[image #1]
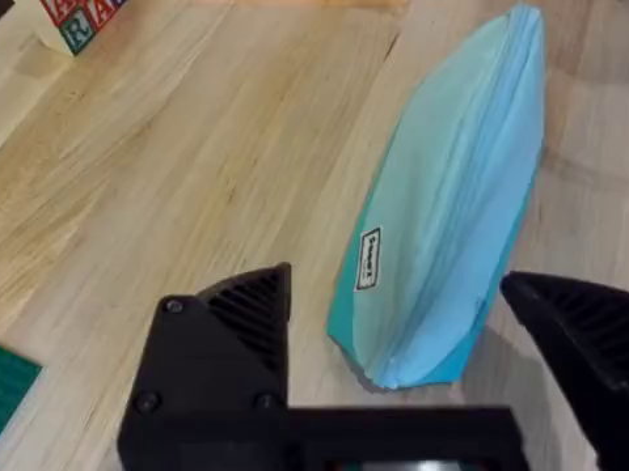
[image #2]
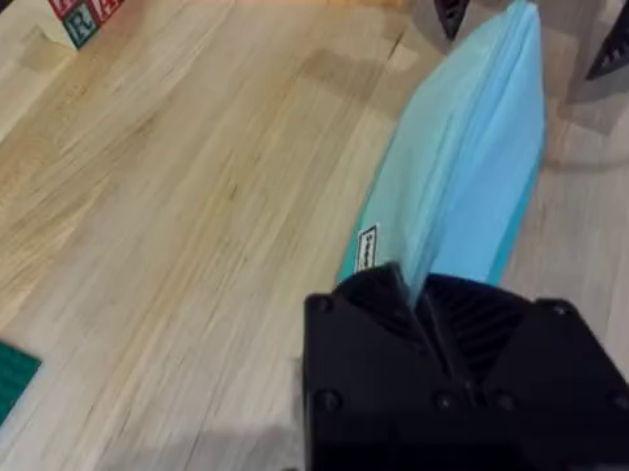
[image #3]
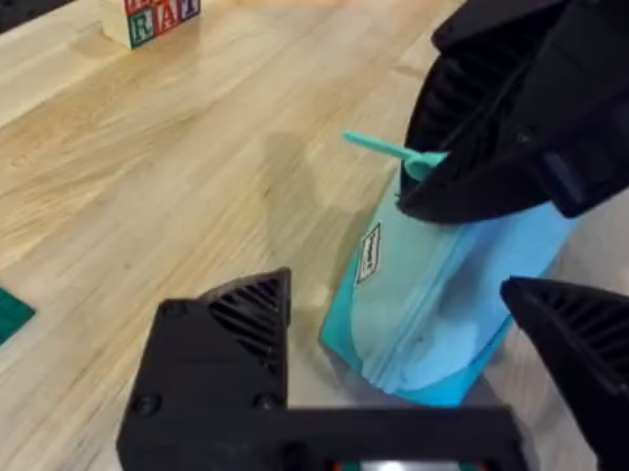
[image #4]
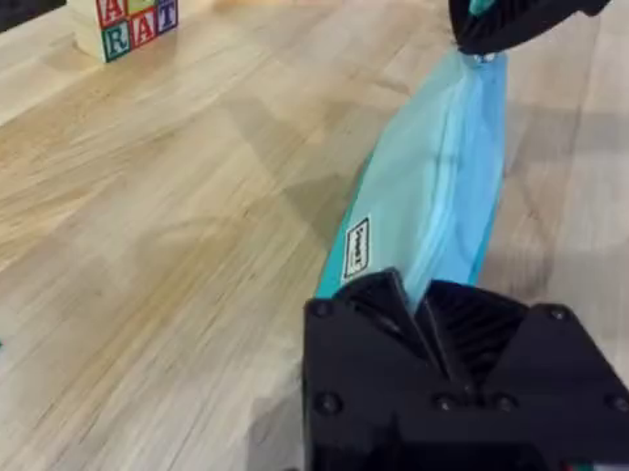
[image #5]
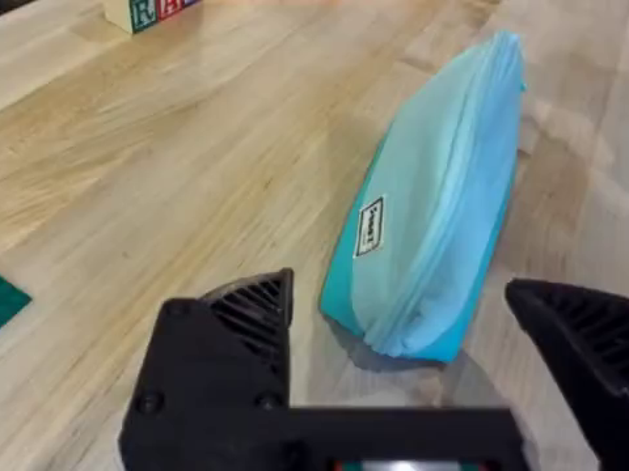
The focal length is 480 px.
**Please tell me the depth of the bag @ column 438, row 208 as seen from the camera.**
Approximately 206 millimeters.

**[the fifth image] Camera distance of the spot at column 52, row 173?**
Approximately 283 millimeters.

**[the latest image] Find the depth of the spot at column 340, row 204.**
Approximately 310 millimeters.

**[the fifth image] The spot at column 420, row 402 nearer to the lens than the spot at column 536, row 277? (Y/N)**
Y.

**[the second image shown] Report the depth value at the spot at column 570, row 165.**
Approximately 322 millimeters.

